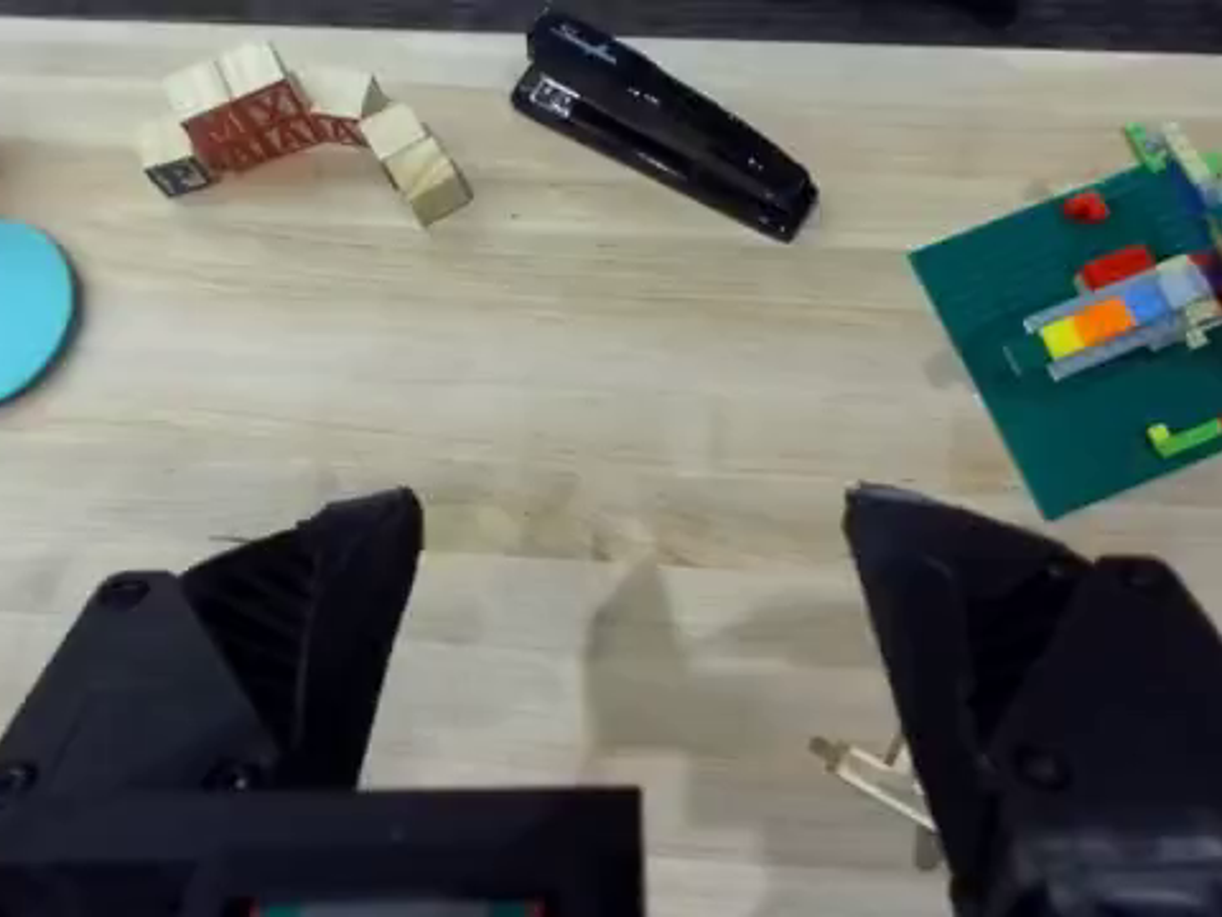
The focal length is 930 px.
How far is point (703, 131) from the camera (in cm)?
48.5
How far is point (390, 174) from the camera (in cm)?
51.6
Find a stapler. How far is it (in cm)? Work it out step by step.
Pixel: (596, 90)
Edge pixels: (530, 57), (813, 198)
Span in pixels = √((813 − 530)² + (198 − 57)²) = 316 px
True span ≈ 16.8 cm
Distance = focal length × true span ÷ span in pixels = 930 × 16.8 ÷ 316 = 49.4 cm
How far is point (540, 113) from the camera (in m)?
0.533
